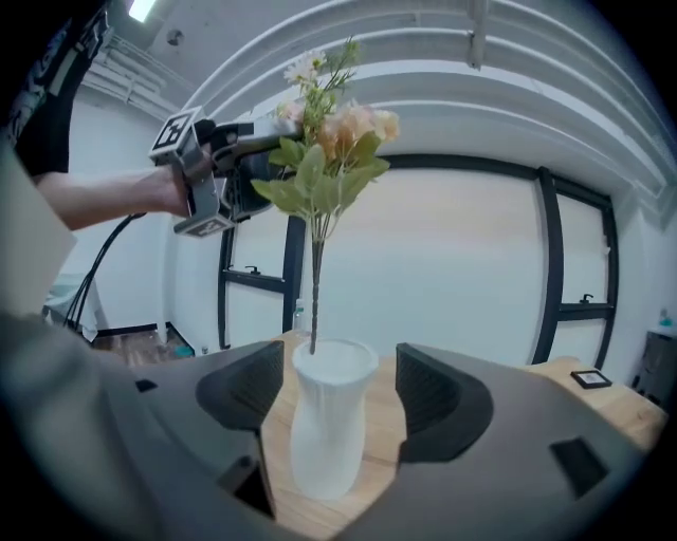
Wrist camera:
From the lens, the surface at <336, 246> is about 105.3 cm away.
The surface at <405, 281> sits 89.2 cm from the camera.
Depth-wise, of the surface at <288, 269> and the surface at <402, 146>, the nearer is the surface at <402, 146>.
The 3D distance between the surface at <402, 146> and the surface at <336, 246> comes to 75.0 cm.
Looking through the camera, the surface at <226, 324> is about 142.7 cm away.
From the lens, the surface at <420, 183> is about 86.3 cm away.
